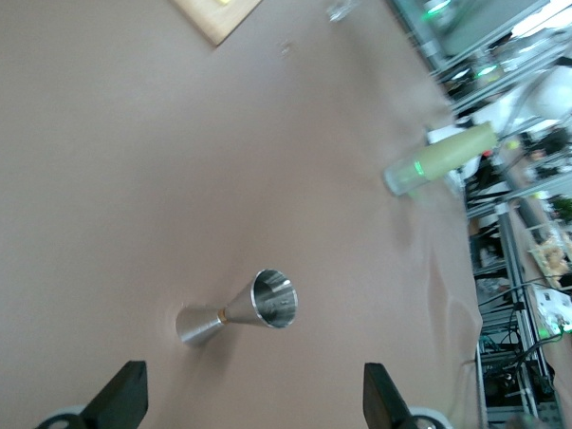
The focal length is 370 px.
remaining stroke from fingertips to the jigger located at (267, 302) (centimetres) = 13.7
